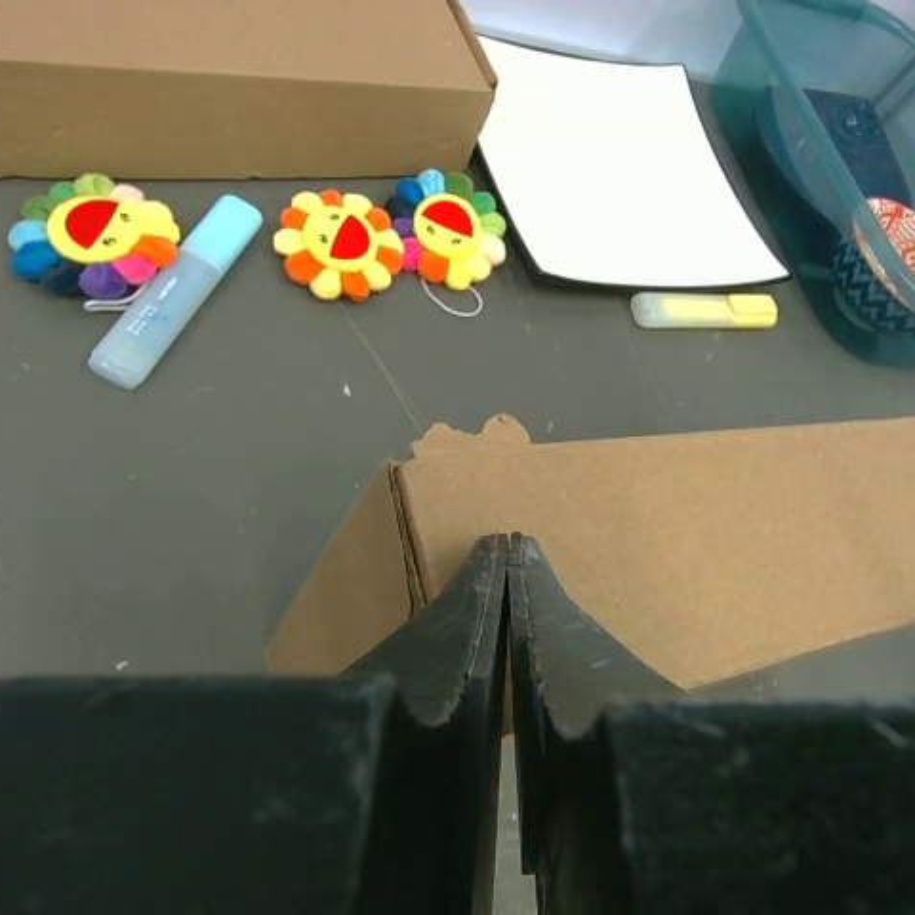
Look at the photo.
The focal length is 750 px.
Q: If a cursor moved straight across the picture from right to left, would it pass the orange-and-yellow flower toy near (340, 243) before the yellow marker near (656, 309)? Format: JSON
A: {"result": "no"}
Q: If the camera were pointing due north, would the rainbow flower toy near (94, 239) be east or west of the yellow marker near (656, 309)? Format: JSON
A: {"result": "west"}
Q: Suppose the picture is reflected across a vertical line. Would the orange-and-yellow flower toy near (340, 243) then sit to the left or right of the rainbow flower toy near (94, 239)? Format: JSON
A: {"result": "left"}
Q: Suppose the image were accidentally flipped top-to-bottom. On which side of centre would the box near (115, 86) then be, right or left? Format: JSON
A: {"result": "left"}
